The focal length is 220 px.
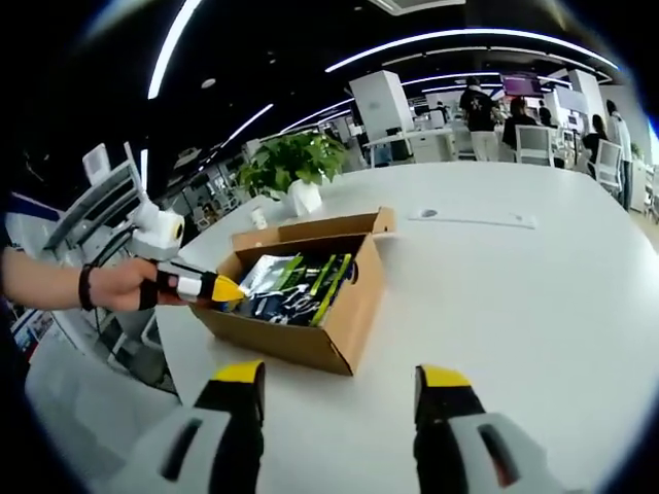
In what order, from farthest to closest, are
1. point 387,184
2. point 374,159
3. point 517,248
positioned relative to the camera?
point 374,159, point 387,184, point 517,248

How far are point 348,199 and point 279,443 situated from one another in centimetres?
72.1

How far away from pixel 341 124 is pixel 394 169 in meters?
5.563

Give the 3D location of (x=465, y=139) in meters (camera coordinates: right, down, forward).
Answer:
(1.693, -1.675, 2.169)

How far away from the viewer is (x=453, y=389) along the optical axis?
0.067 metres

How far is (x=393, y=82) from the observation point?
3.972 metres

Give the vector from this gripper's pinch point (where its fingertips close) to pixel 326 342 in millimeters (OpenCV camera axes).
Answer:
(-22, 12, 53)

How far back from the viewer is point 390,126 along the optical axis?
177.29 inches

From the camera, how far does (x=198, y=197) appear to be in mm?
5110

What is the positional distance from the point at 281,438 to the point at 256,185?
2.330 ft

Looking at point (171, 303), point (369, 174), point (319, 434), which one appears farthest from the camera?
point (369, 174)

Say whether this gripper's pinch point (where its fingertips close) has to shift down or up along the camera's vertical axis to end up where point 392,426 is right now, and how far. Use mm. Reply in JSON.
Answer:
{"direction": "down", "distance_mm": 94}

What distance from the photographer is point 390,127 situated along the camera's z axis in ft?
14.829

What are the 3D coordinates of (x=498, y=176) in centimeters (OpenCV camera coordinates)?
(53.7, -29.8, 53.8)

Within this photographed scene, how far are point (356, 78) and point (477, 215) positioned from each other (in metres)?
5.913

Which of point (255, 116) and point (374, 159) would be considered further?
point (255, 116)

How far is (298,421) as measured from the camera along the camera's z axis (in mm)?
186

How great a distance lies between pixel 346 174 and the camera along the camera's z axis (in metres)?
1.177

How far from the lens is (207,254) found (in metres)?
0.831

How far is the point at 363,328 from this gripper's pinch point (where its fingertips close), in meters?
0.116

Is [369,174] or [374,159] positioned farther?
[374,159]

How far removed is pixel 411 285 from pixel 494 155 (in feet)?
9.011

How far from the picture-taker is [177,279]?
0.731 ft

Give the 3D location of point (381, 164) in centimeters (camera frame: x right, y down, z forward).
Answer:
(86.7, -204.8, 400.5)

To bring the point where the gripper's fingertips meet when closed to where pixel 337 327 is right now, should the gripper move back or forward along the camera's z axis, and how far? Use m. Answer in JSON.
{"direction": "forward", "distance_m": 0.059}

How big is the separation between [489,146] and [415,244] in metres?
2.615
